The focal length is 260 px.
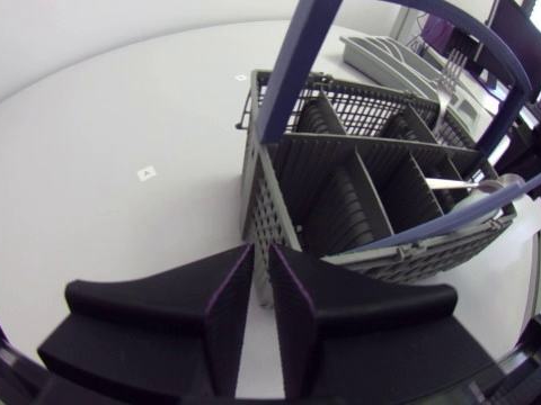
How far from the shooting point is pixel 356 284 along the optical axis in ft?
0.186

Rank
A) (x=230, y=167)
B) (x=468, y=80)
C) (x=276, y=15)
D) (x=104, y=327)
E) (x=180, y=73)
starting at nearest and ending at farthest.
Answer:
1. (x=104, y=327)
2. (x=230, y=167)
3. (x=180, y=73)
4. (x=276, y=15)
5. (x=468, y=80)

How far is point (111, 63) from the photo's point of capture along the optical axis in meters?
0.355

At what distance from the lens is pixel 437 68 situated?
947mm

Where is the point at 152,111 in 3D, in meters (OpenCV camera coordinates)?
(-0.157, -0.119, 0.298)

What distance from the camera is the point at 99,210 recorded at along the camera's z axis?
0.689ft

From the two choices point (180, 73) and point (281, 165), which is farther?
point (180, 73)

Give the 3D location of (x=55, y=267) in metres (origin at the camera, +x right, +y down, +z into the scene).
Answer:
(-0.195, 0.065, 0.168)

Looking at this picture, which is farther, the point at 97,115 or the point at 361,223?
the point at 97,115

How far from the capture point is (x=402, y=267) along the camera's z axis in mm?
146

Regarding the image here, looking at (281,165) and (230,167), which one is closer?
(281,165)

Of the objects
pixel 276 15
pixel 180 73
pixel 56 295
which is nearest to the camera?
pixel 56 295

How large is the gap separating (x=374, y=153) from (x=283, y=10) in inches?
27.60

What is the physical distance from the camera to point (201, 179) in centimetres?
25.4

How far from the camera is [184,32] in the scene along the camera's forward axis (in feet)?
1.539

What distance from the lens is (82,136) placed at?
0.254 meters

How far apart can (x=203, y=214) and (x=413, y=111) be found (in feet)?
0.782

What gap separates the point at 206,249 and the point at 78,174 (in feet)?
0.565

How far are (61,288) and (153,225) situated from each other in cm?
11.1

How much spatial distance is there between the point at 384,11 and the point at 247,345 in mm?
1450

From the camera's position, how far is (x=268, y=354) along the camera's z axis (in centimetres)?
17.4

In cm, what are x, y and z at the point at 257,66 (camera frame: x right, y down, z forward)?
(-2.2, -24.1, 41.0)

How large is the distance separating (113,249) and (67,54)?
1.486ft
